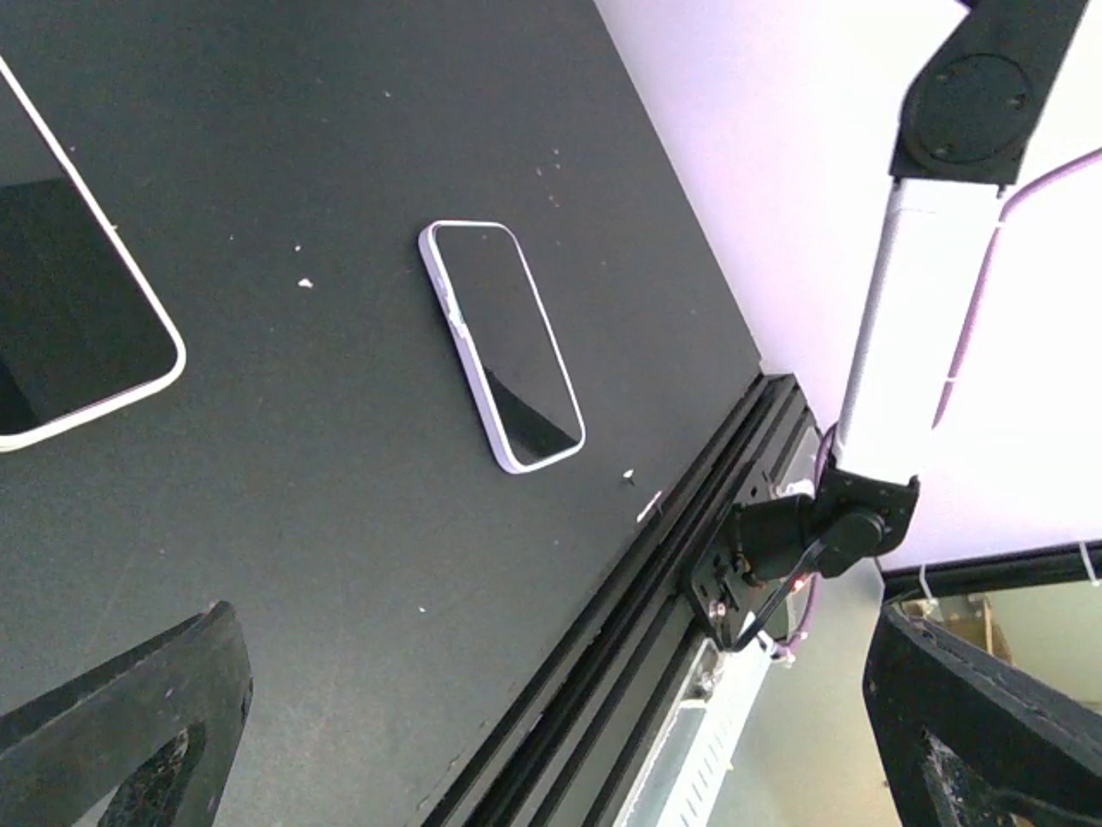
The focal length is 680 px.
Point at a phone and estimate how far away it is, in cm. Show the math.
Pixel: (484, 283)
Endpoints: (461, 221), (549, 465)
Size in the image = sqrt((549 - 461)**2 + (465 - 221)**2) = 259 px
True size ~ 15.2 cm
Depth = focal length * true size / size in the image = 680 * 15.2 / 259 = 39.9 cm
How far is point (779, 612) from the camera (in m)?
0.59
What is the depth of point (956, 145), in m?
0.34
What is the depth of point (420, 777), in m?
0.29
